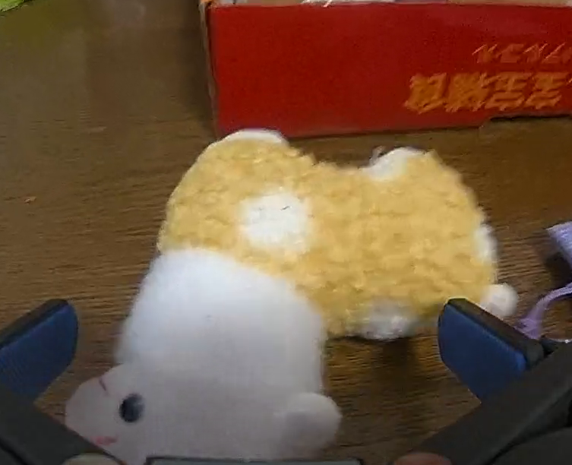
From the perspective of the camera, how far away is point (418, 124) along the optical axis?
261 millimetres

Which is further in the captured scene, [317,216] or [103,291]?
[103,291]

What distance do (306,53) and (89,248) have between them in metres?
0.119

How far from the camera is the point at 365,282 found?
15.4 cm

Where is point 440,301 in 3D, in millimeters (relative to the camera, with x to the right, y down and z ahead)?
(45, 20, 159)

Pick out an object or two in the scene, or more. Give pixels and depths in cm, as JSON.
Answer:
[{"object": "plush toy", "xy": [315, 259], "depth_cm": 15.0}, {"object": "brown worktop", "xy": [19, 145], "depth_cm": 26.5}, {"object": "red cardboard box", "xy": [475, 69], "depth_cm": 24.0}]

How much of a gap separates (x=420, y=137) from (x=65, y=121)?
18.3 cm

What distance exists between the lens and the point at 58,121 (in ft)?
0.914

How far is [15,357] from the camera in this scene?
0.105 meters

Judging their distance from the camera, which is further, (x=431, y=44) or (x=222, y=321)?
(x=431, y=44)

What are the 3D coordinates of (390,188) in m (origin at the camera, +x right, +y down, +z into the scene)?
(0.030, -0.013, 0.163)

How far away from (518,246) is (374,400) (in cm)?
9.1

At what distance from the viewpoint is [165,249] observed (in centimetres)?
15.7

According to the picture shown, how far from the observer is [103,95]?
0.974 ft

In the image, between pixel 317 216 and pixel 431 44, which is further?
pixel 431 44

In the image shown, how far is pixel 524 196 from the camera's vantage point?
235 millimetres

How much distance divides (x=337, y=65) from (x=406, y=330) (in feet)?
0.393

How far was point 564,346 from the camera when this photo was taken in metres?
0.095
